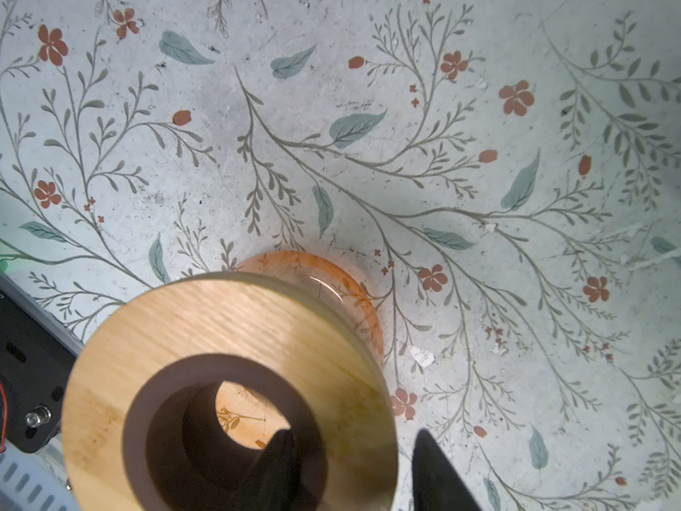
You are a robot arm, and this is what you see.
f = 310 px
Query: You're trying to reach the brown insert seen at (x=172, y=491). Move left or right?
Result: left
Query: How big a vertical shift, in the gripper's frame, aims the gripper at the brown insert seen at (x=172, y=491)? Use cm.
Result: down: 0.8 cm
